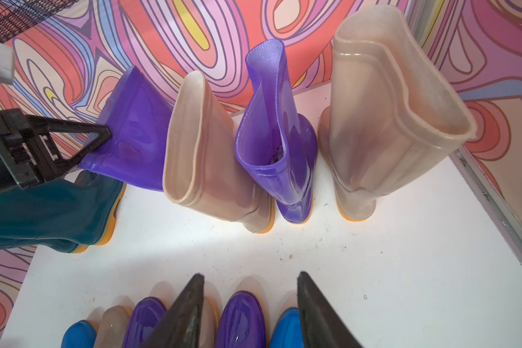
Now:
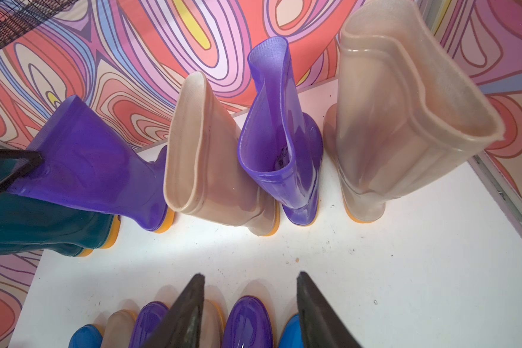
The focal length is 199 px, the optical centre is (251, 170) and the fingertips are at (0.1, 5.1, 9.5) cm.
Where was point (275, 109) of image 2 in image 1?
[271, 108]
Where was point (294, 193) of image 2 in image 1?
[287, 189]
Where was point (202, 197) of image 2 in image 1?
[199, 190]
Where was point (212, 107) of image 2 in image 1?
[211, 106]
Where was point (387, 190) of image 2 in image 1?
[375, 187]
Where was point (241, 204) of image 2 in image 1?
[236, 199]
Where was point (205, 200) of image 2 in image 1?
[203, 193]
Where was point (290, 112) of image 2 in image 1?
[285, 113]
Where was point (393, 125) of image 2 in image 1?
[380, 125]
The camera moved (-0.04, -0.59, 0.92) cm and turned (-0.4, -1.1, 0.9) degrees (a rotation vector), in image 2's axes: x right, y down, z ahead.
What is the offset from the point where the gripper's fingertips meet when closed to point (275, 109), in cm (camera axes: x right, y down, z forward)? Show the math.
Match in image 1: (271, 108)
Lens distortion: small
With the camera's turn undone = (271, 108) rotated by (0.4, 1.1, -0.9) degrees = (274, 106)
Shift in y = 106 - 109 = -3 px, too small to triangulate
Estimated depth: about 22.4 cm
Right of the camera: about 2.7 cm
Down from the camera: about -6.4 cm
Offset = (right, down, depth) - fingertips = (2.7, -6.4, 22.4) - (0.1, 5.1, 9.5) = (2.6, -11.5, 12.9) cm
Would the fingertips close on that exact spot? no
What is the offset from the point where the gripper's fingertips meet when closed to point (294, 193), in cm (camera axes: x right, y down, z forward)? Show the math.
Match in image 1: (287, 189)
Lens distortion: small
With the camera's turn undone = (287, 189) rotated by (0.4, 1.1, -0.9) degrees = (291, 187)
Shift in y = 187 - 193 = -6 px, too small to triangulate
Estimated depth: about 19.6 cm
Right of the camera: about 4.2 cm
Down from the camera: about 2.1 cm
Offset = (right, down, depth) - fingertips = (4.2, 2.1, 19.6) - (0.1, 5.1, 9.5) = (4.1, -3.0, 10.1) cm
Would the fingertips close on that exact spot? no
